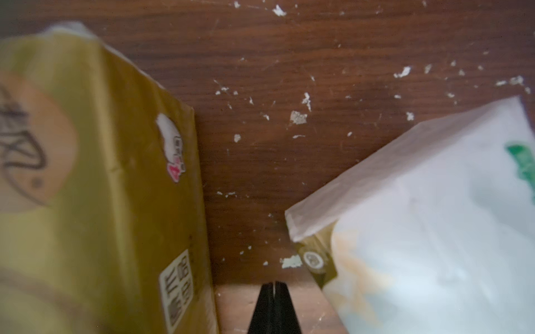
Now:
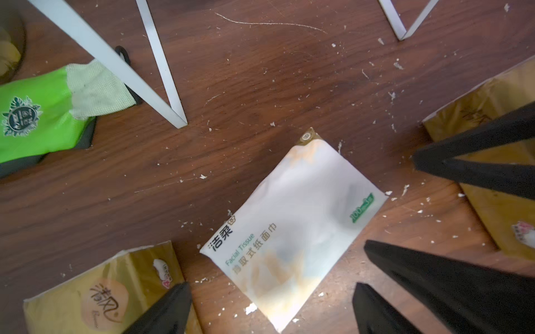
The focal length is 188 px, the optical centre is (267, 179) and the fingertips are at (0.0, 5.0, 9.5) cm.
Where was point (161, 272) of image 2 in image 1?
[169, 146]
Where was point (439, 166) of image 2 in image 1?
out of view
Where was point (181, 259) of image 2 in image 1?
[204, 149]
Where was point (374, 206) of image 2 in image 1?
out of view
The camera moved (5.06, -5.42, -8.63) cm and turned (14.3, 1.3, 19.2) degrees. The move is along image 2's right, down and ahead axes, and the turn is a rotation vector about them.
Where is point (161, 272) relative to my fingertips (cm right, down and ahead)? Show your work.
In image 1: (169, 146)
Lens distortion: small, but non-square pixels can throw off triangulation
Depth by eye ≈ 15.9 cm
Right of the camera ≈ -9.0 cm
Down from the camera ≈ 7.4 cm
From the fingertips = (right, down, depth) − fingertips = (-9.0, 7.4, 15.9) − (0.0, 5.0, 9.5) = (-9.0, 2.4, 6.4) cm
Between the fingers? no
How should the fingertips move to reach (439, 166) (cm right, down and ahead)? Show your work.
In image 1: out of view, so can't triangulate
Depth by eye ≈ 12.6 cm
Right of the camera = (x − centre x) × depth ÷ focal length = (439 − 267) × 12.6 ÷ 188 = 11.5 cm
Down from the camera = (y − centre y) × depth ÷ focal length = (166 − 179) × 12.6 ÷ 188 = -0.9 cm
From the fingertips = (right, down, depth) − fingertips = (11.5, -0.9, 12.6) − (0.0, 5.0, 9.5) = (11.5, -5.9, 3.1) cm
Between the fingers? no
